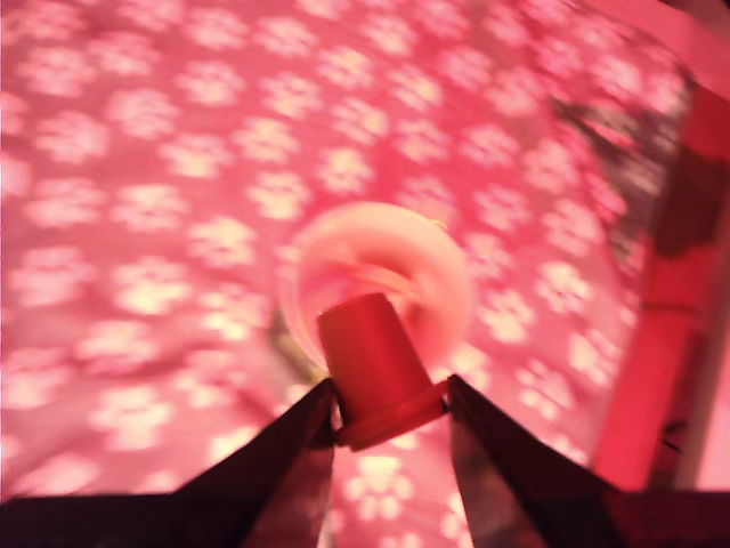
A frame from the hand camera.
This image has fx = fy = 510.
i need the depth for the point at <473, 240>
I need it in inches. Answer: Somewhere near 12.6 inches.
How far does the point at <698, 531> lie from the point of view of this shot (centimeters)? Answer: Depth: 5.4 centimeters.
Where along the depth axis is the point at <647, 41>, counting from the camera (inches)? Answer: About 15.5 inches.
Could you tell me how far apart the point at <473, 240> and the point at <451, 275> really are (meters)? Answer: approx 0.092 meters
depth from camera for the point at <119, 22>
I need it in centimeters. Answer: About 32.7 centimeters from the camera.
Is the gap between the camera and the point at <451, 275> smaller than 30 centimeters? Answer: yes
